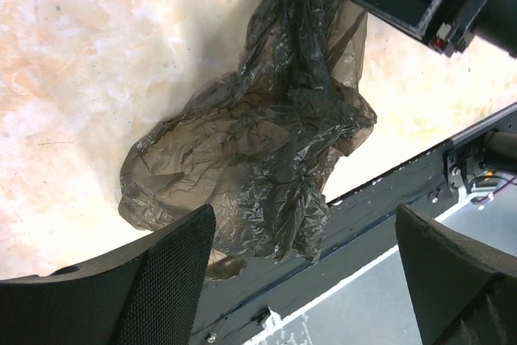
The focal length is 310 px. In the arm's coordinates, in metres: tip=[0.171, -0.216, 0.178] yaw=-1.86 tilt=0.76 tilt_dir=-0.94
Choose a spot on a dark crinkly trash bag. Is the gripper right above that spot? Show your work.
Dark crinkly trash bag: at (242, 156)
Spot straight below the gripper: (273, 189)
Gap right in the image ≈ -0.007 m
Gap up in the image ≈ 0.014 m
Image right, in the arm's axes = (cos(yaw), sin(yaw)) = (cos(-1.86), sin(-1.86)) = (-0.285, -0.958)
Image up, in the arm's axes = (-sin(yaw), cos(yaw)) = (0.958, -0.285)
Move = gap right × image right + gap up × image up = -0.007 × (-0.285, -0.958) + 0.014 × (0.958, -0.285) = (0.015, 0.003) m
Target = tip + move = (0.171, -0.216) + (0.015, 0.003) = (0.186, -0.213) m
Length of the move = √(0.015² + 0.003²) = 0.015 m
Lined up (within 0.02 m)? 0.015 < 0.02, so yes
